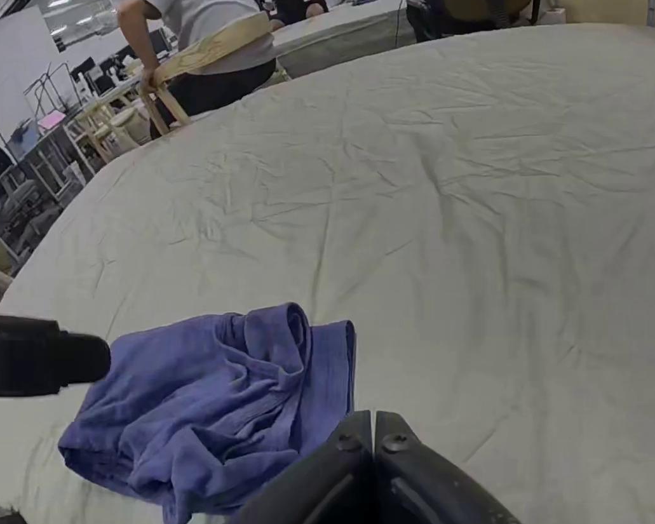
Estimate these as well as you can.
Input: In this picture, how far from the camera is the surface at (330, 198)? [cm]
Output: Roughly 45.0 centimeters from the viewpoint.
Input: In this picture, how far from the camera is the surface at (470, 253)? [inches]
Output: Close to 12.1 inches.
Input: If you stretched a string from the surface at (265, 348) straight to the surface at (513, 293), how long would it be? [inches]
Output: I'd say 8.1 inches.
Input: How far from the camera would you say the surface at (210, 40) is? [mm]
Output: Estimated at 1027 millimeters.
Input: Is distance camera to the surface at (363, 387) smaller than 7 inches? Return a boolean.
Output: false
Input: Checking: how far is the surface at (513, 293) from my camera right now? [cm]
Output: The camera is 26.3 centimeters from the surface at (513, 293).
